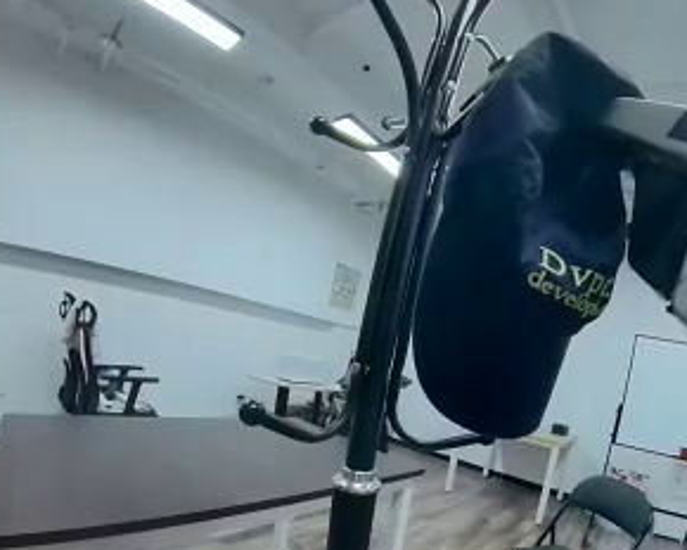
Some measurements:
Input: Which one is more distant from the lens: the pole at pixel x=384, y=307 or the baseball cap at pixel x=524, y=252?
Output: The pole.
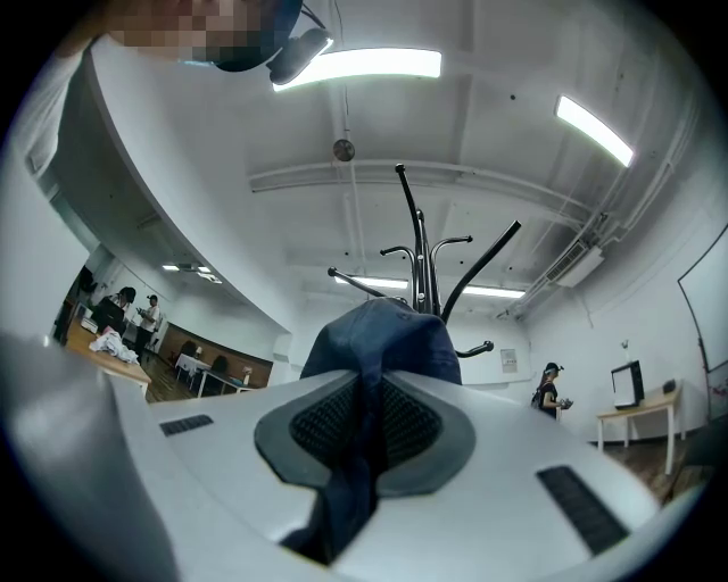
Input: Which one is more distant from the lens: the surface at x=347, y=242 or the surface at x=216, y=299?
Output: The surface at x=216, y=299.
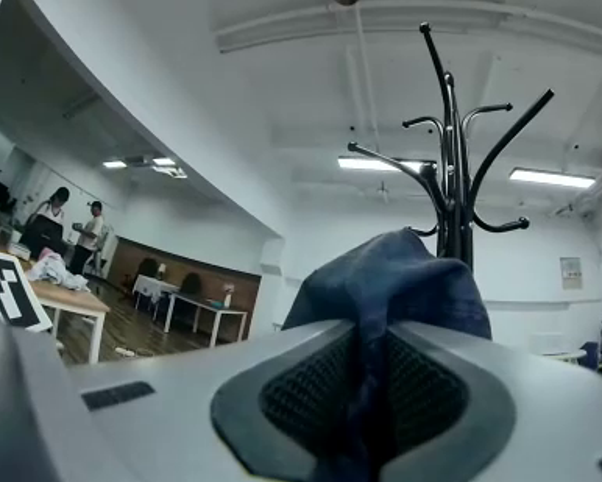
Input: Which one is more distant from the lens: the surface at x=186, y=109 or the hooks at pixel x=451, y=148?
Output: The surface at x=186, y=109.
